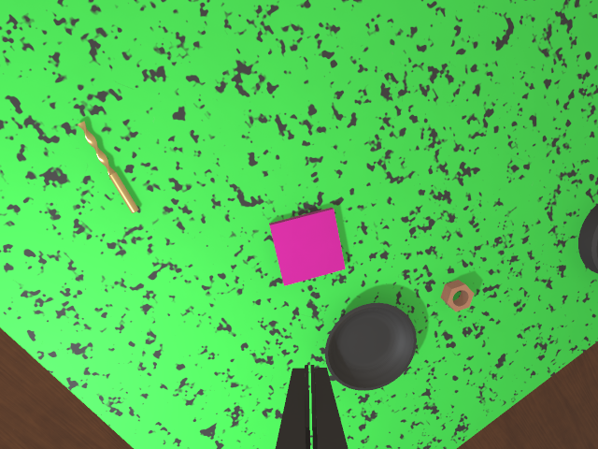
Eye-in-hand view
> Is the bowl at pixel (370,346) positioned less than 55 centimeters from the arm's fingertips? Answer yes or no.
yes
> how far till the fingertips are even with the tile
26.0 centimeters
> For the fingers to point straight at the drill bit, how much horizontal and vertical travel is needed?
15.6 centimeters to the left, 1.4 centimeters up
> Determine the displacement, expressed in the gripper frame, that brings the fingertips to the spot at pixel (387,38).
7.0 centimeters to the right, 11.5 centimeters up, 29.9 centimeters forward
